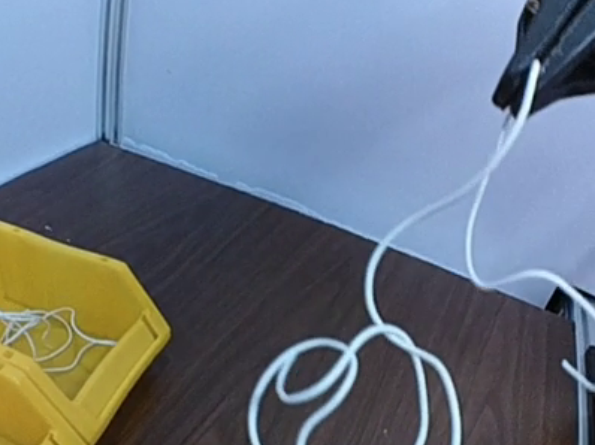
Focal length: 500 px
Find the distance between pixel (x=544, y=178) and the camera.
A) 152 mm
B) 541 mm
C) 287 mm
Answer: B
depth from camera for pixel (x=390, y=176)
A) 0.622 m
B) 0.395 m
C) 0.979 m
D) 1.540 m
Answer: A
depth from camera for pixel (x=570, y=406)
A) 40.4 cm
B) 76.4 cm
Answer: A
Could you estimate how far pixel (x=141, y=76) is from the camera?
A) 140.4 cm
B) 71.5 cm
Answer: B
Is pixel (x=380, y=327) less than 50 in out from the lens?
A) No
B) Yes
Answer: B
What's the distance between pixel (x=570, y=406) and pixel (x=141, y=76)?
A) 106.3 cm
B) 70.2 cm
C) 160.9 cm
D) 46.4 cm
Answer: B
